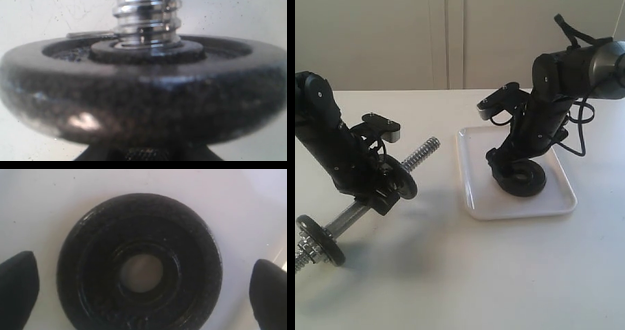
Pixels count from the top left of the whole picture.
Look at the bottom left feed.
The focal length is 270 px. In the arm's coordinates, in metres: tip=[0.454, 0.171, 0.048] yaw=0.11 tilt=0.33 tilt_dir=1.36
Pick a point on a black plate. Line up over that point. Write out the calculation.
Black plate: at (139, 273)
Spot straight below the gripper: (143, 271)
Error right in the image ≈ -0.002 m
Error up in the image ≈ -0.001 m
Image right, in the arm's axes = (cos(yaw), sin(yaw)) = (cos(0.11), sin(0.11)) = (0.994, 0.110)
Image up, in the arm's axes = (-sin(yaw), cos(yaw)) = (-0.110, 0.994)
Move = error right × image right + error up × image up = -0.002 × (0.994, 0.110) + (-0.001) × (-0.110, 0.994) = (-0.002, -0.001) m
Goal = tip + move = (0.454, 0.171) + (-0.002, -0.001) = (0.452, 0.170) m
Length of the move = √((-0.002)² + (-0.001)²) = 0.002 m
Lined up before the move (within 0.02 m)? 0.002 < 0.02, so yes
